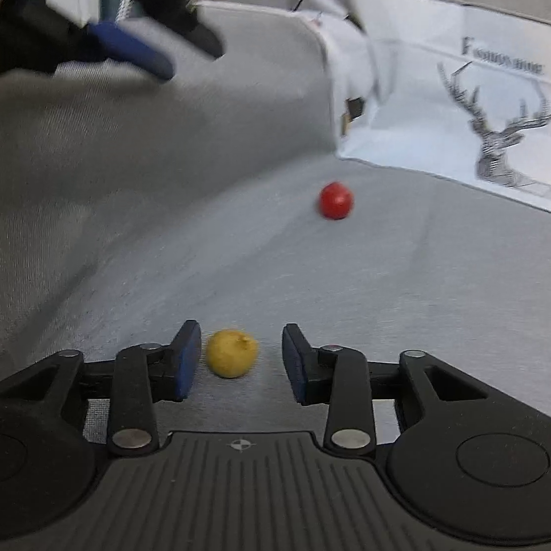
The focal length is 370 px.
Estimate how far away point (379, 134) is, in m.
0.475
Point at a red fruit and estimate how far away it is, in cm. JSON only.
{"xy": [335, 201], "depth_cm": 31.4}
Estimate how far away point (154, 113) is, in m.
0.214
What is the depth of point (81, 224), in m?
0.199
